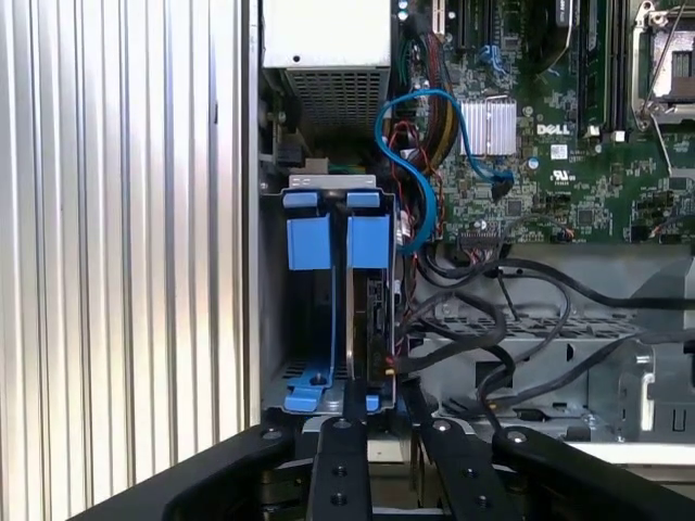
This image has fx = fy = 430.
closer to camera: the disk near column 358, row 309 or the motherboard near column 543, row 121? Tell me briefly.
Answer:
Looks like the disk.
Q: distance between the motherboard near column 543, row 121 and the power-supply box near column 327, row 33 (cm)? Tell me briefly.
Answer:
Estimated: 22.0cm.
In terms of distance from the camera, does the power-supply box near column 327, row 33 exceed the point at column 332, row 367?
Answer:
No
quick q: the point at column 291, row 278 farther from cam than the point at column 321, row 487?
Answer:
Yes
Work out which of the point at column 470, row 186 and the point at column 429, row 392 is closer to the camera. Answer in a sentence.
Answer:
The point at column 429, row 392 is in front.
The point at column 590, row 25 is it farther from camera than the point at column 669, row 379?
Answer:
Yes
